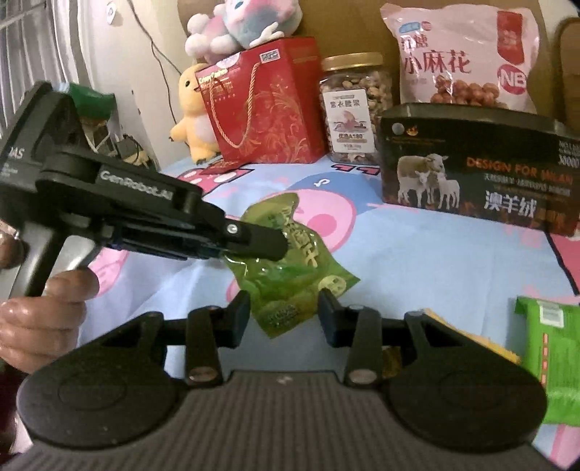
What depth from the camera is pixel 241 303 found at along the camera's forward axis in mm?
113

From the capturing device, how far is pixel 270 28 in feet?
1.038

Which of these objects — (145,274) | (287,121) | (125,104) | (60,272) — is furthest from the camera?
(125,104)

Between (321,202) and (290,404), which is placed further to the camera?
(321,202)

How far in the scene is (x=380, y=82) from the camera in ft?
0.963

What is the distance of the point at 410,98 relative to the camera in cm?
30.6

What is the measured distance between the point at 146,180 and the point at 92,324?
0.194 m

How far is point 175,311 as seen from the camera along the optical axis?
0.191 meters

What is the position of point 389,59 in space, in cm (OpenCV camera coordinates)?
(16.8, -26.9, 33.5)

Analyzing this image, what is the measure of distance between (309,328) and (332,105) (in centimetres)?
29.2

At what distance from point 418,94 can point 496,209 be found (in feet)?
0.660

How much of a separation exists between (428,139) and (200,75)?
1.352 ft

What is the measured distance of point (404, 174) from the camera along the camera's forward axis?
0.218 m

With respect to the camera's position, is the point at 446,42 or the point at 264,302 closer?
the point at 264,302

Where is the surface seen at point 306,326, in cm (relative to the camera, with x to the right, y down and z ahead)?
(1.4, 5.4, 14.8)

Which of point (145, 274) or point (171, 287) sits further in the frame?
point (145, 274)

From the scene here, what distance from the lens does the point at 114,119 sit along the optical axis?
2.429 feet

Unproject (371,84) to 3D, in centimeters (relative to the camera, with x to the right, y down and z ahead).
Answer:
(11.3, -18.7, 29.2)

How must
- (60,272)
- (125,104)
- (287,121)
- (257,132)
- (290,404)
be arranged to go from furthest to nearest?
(125,104), (257,132), (287,121), (60,272), (290,404)

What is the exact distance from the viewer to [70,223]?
4.41 inches

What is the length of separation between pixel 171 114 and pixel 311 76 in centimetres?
52.8

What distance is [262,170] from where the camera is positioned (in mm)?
411

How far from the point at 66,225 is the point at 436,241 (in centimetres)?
24.5
